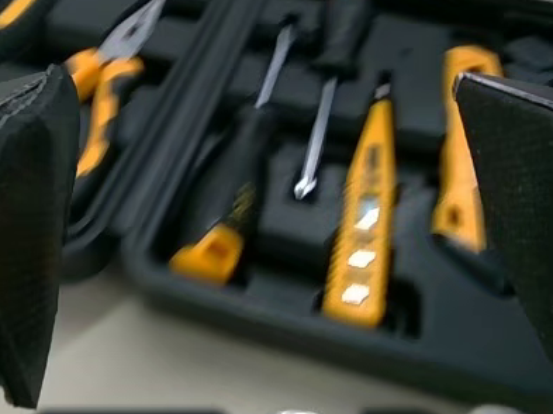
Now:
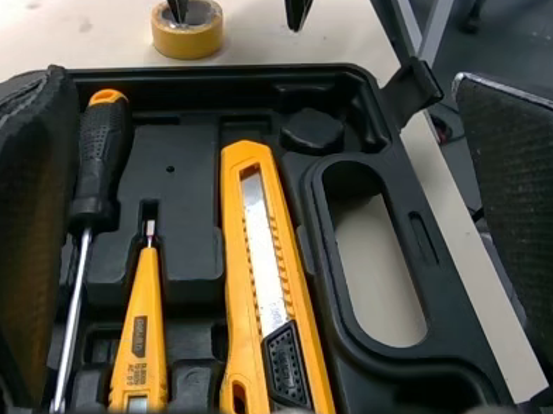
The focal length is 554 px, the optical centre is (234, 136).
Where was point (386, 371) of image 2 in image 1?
out of view
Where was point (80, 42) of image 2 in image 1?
out of view
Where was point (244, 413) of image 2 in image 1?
[456, 227]
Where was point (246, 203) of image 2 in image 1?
hidden
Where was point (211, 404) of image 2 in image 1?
[427, 217]
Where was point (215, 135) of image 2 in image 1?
[447, 36]
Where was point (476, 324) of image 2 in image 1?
out of view
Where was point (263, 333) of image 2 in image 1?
hidden
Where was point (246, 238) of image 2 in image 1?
hidden
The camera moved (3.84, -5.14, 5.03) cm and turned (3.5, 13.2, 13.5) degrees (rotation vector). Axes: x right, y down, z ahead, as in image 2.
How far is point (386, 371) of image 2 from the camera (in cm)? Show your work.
Match in image 1: out of view, so can't triangulate
Depth by eye ≈ 17.2 cm
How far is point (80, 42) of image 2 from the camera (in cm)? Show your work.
Match in image 1: out of view, so can't triangulate
Depth by eye ≈ 35.9 cm
